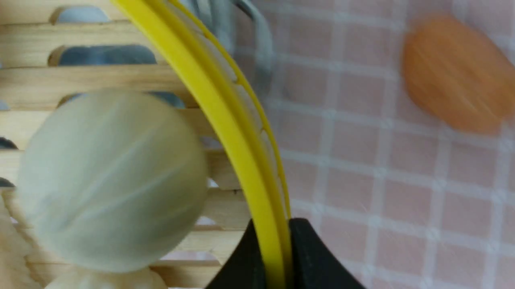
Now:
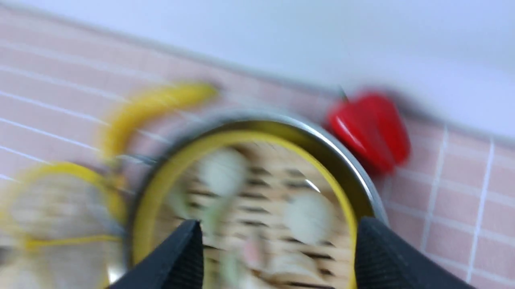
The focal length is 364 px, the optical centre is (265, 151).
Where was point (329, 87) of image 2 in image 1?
out of view
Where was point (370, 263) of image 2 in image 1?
on the gripper
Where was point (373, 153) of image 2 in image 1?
out of view
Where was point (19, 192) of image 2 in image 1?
out of view
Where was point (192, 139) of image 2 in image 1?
out of view
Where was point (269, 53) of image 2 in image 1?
out of view
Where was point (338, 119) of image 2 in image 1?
out of view
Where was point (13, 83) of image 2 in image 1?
out of view
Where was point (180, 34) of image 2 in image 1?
out of view
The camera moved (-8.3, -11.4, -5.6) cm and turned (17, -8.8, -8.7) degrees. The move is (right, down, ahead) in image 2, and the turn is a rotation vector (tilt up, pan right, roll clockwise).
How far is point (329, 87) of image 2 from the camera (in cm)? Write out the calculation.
Same point in image 1: out of view, so can't triangulate
Estimated depth ≈ 43.5 cm
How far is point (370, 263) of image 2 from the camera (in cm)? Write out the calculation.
Same point in image 1: it moves with the camera, so can't triangulate
Estimated depth ≈ 10.3 cm
